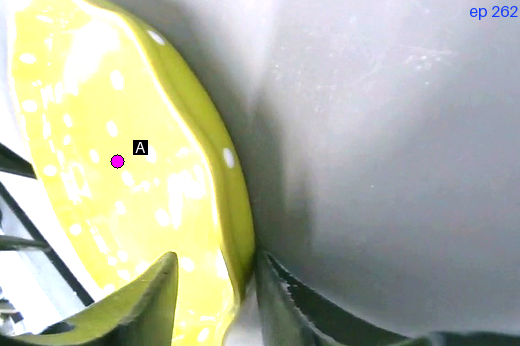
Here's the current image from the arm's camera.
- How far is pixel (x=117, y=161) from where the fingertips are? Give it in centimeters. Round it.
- The gap is 8 cm.
